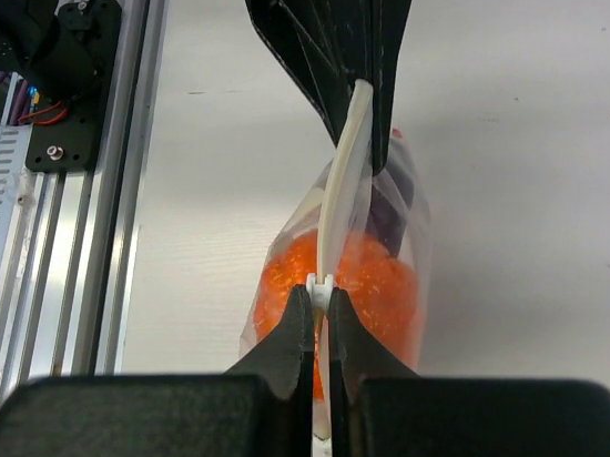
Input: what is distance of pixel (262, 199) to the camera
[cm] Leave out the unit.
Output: 38.6
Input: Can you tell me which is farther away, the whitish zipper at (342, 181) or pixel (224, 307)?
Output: pixel (224, 307)
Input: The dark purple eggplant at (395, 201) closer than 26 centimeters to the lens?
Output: yes
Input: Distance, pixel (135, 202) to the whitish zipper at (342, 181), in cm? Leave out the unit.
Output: 30.9
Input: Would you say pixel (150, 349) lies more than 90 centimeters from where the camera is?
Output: no
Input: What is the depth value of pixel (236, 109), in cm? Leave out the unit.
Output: 42.0
